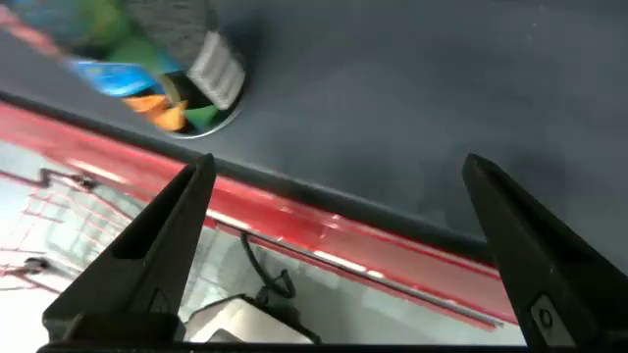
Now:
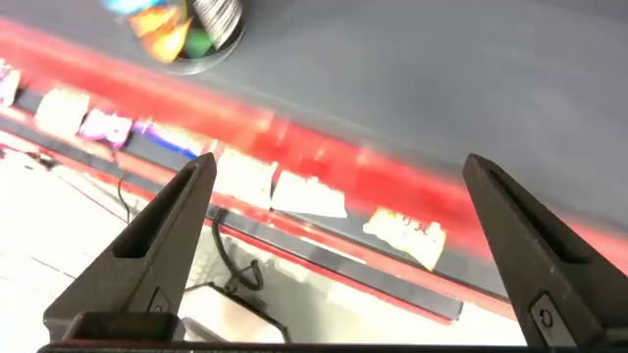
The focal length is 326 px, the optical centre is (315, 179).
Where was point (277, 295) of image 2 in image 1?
[309, 302]
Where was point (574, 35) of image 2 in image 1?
[599, 46]
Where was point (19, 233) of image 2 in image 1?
[67, 253]
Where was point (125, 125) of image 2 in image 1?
hidden
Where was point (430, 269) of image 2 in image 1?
hidden
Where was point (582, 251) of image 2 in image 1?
on the gripper
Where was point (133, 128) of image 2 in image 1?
hidden
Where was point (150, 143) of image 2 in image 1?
hidden
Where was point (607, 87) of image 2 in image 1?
out of view
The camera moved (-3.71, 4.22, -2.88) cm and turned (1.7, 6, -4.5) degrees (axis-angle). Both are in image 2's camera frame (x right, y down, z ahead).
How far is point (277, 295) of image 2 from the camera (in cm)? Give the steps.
Match in image 1: (309, 302)
Lens distortion: small
Without the rotation = (309, 302) rotated by (-1.7, -6, 4.5) degrees = (264, 312)
Parallax in y = 312 - 295 = 17 px
Pixels from centre = 312 - 179 = 133 px
Depth = (focal length * move down - pixels from centre * move ahead) / parallax = (326 * 4.22 - 133 * (-2.88)) / 17 = (1375.72 - (-383.04)) / 17 = 1758.76 / 17 = 103.5 cm
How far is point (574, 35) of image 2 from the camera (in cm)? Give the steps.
Match in image 1: (599, 46)
Lens distortion: small
Without the rotation = (599, 46) rotated by (-1.7, -6, 4.5) degrees = (549, 86)
Parallax in y = 86 - 35 = 51 px
Pixels from centre = 86 - 179 = -93 px
Depth = (focal length * move down - pixels from centre * move ahead) / parallax = (326 * 4.22 - (-93) * (-2.88)) / 51 = (1375.72 - 267.84) / 51 = 1107.88 / 51 = 21.7 cm
